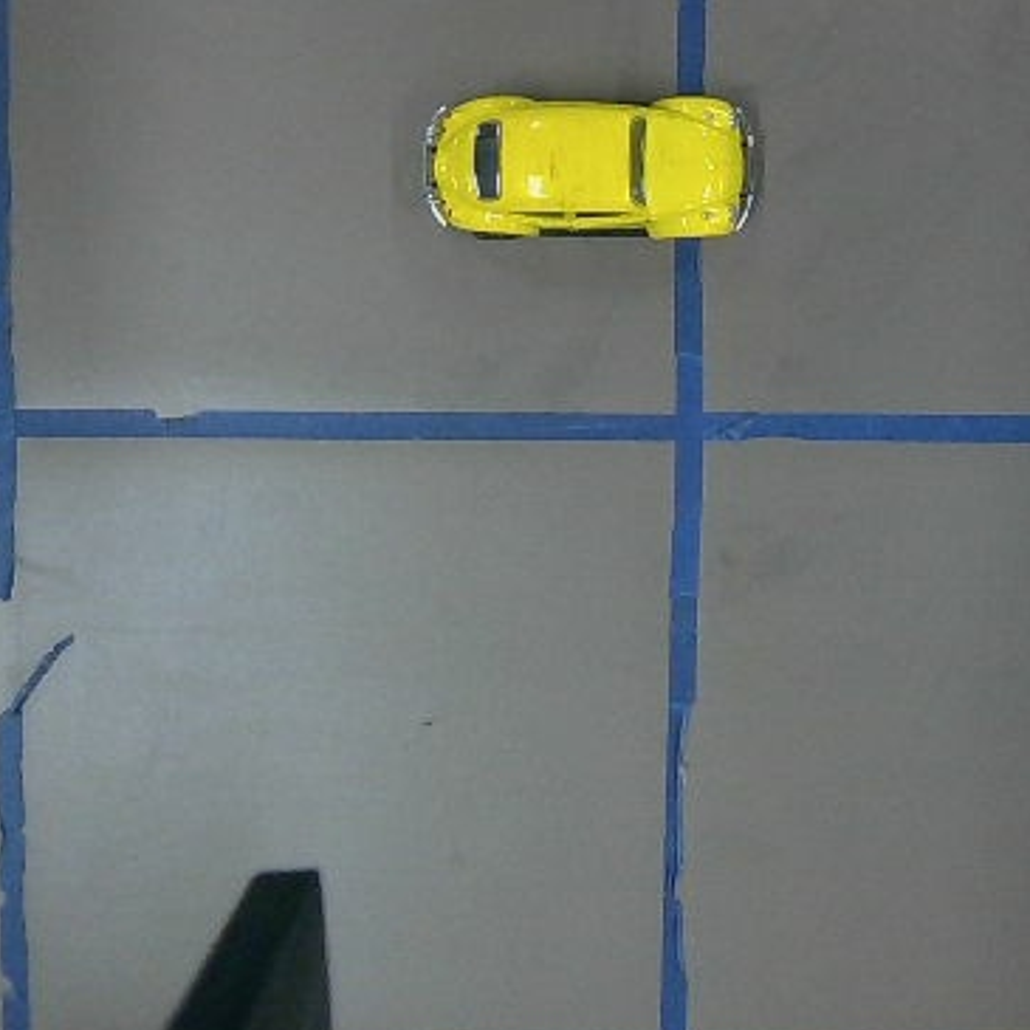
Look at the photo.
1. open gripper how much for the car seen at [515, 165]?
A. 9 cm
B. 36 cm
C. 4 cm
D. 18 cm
C. 4 cm
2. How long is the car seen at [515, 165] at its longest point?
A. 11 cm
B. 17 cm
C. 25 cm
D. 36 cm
A. 11 cm
